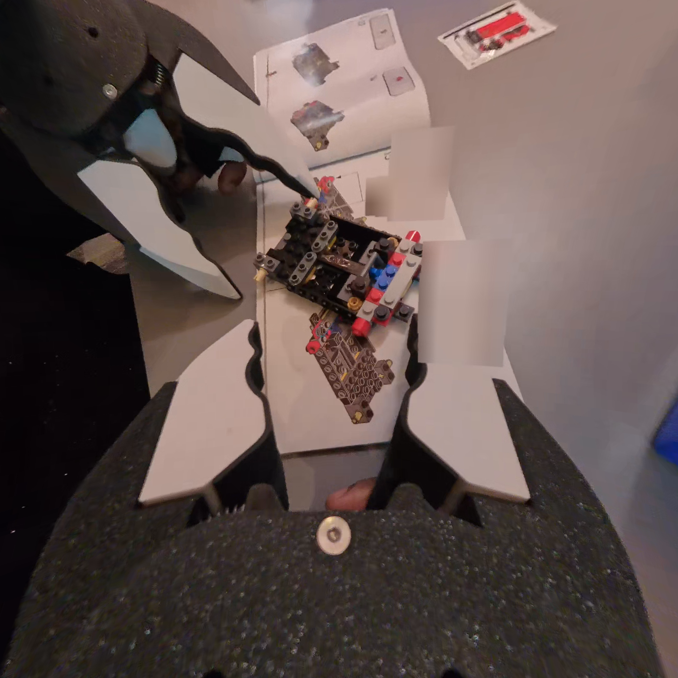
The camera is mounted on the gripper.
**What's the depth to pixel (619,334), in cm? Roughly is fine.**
13 cm

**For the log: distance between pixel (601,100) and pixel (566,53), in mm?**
52 mm

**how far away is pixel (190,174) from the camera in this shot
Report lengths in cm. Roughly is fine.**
20 cm

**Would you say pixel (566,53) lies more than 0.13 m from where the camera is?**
Yes

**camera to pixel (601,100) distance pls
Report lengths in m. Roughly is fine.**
0.18 m

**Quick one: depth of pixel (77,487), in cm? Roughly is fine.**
17 cm

